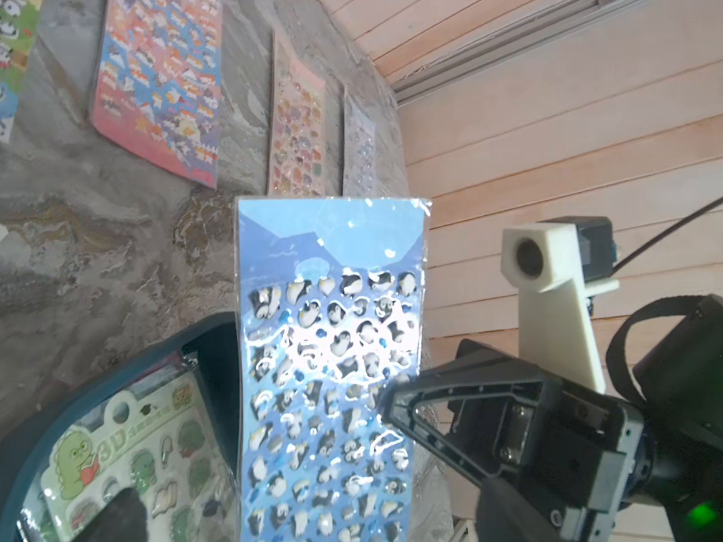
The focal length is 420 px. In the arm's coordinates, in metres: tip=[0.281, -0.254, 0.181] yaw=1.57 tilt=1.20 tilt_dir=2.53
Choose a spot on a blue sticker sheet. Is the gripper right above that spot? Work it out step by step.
Blue sticker sheet: at (330, 258)
Where the gripper would land: (25, 482)
Offset right in the picture ~ 0.046 m
Offset up in the picture ~ 0.078 m
Picture right, in the arm's axes = (cos(yaw), sin(yaw)) = (cos(1.57), sin(1.57)) = (0.001, 1.000)
Picture up, in the arm's axes = (-sin(yaw), cos(yaw)) = (-1.000, 0.001)
Move = offset right * picture right + offset up * picture up = 0.046 * (0.001, 1.000) + 0.078 * (-1.000, 0.001) = (-0.078, 0.046) m
Target = tip + move = (0.281, -0.254) + (-0.078, 0.046) = (0.203, -0.208) m
Length of the move = sqrt((-0.078)**2 + 0.046**2) = 0.091 m
Lined up (within 0.02 m)? 0.091 >= 0.02, so no
